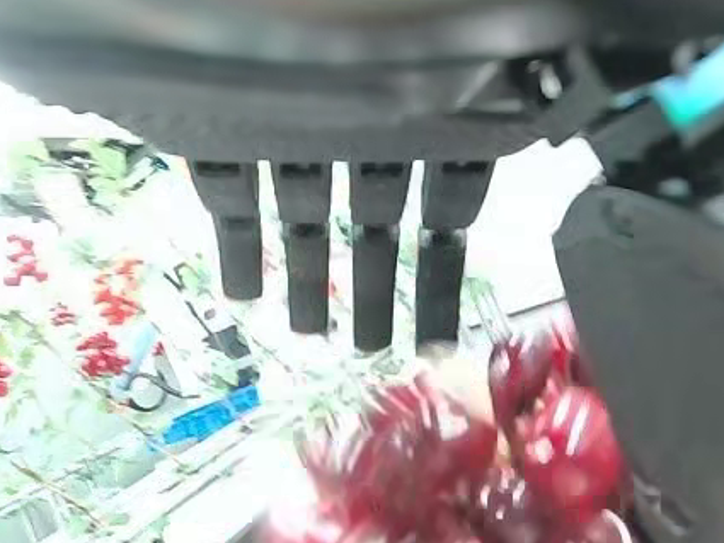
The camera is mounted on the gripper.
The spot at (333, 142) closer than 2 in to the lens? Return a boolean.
false
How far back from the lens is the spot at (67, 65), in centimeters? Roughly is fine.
approximately 5 cm
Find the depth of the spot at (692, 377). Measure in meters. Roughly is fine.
approximately 0.06 m
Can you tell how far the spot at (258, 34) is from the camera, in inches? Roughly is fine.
approximately 2 in
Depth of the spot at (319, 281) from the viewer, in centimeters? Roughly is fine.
approximately 15 cm
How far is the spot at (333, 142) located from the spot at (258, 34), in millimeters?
approximately 28 mm
